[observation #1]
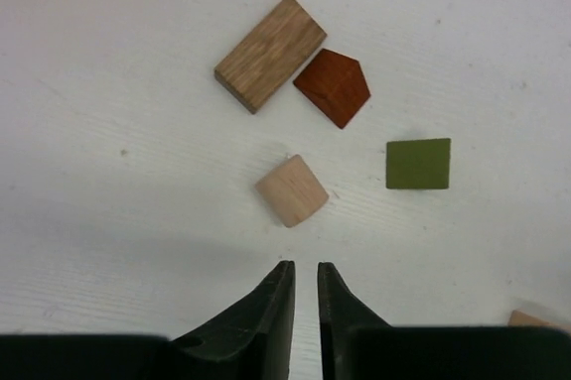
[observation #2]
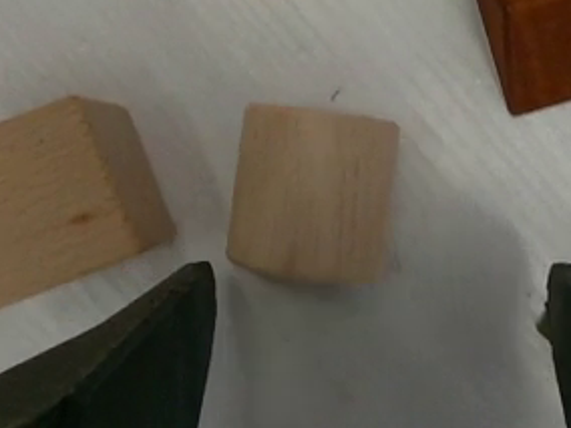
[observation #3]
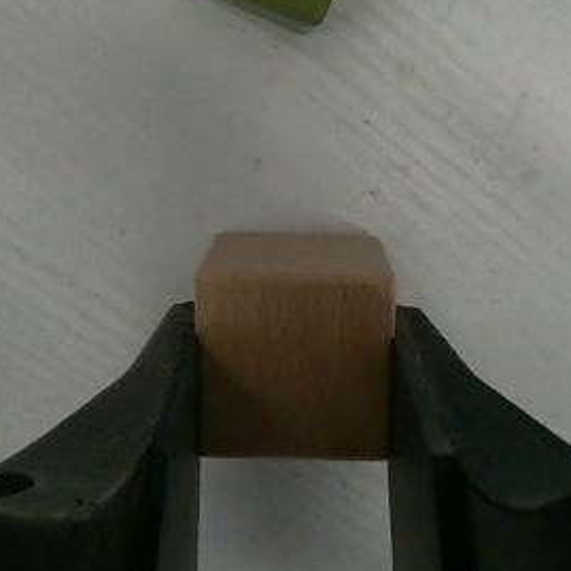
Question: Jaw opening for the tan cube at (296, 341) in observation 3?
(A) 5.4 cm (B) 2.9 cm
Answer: B

